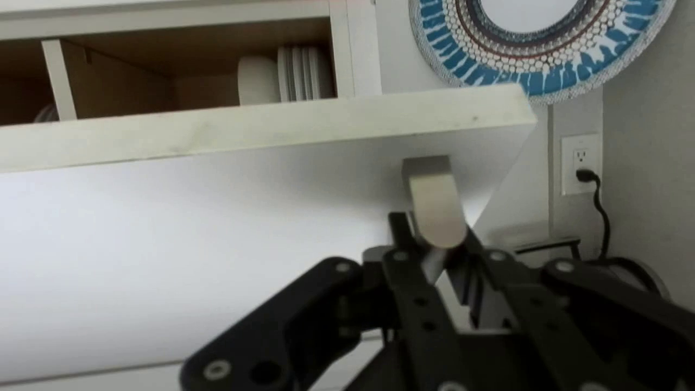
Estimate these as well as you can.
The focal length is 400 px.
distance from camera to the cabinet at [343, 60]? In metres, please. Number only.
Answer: 0.437
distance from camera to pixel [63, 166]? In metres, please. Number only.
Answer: 0.127
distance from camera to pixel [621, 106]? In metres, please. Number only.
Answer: 0.746
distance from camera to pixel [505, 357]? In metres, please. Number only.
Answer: 0.089
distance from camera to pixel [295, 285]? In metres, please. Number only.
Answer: 0.112
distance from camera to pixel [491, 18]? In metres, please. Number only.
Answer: 0.727
